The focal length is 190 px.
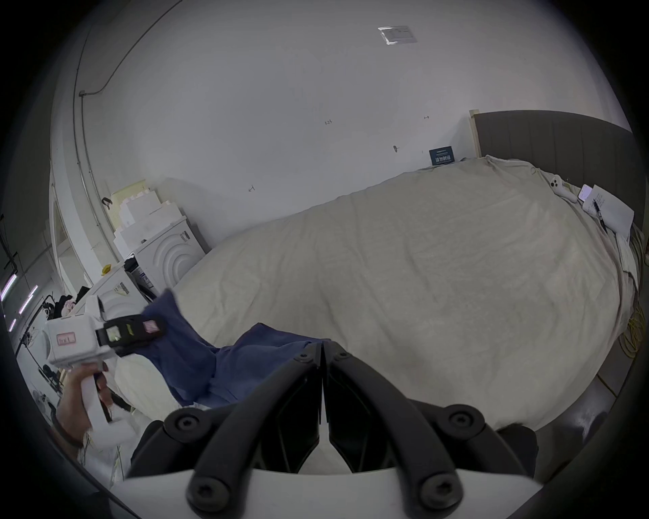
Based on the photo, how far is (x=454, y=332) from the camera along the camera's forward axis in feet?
0.74

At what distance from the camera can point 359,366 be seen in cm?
7.3

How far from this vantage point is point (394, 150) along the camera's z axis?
40.22 inches

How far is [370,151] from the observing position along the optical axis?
1.04 m

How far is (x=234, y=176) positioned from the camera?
1.18 m

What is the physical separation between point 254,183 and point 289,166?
27.6 centimetres

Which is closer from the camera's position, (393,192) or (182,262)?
(393,192)

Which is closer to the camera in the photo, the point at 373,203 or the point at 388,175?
the point at 373,203

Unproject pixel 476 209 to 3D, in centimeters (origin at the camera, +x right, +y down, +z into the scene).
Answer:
(44.3, -14.7, 43.6)

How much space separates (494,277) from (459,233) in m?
0.17

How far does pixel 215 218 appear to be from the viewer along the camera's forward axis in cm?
135.2

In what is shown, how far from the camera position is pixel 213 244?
1483 millimetres

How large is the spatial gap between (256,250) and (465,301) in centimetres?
77.9

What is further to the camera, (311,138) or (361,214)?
(311,138)

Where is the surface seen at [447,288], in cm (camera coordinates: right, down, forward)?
(21.5, 5.1, 29.3)

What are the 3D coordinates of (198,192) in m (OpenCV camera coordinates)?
(-0.994, -0.531, 1.240)

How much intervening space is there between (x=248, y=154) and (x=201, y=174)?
431mm

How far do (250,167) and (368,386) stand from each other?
4.500 ft

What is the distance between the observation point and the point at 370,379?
6.4cm

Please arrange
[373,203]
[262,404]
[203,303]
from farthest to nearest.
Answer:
[373,203] → [203,303] → [262,404]

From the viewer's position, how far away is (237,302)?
508mm

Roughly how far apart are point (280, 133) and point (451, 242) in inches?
44.74

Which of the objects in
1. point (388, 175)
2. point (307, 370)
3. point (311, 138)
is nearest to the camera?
point (307, 370)
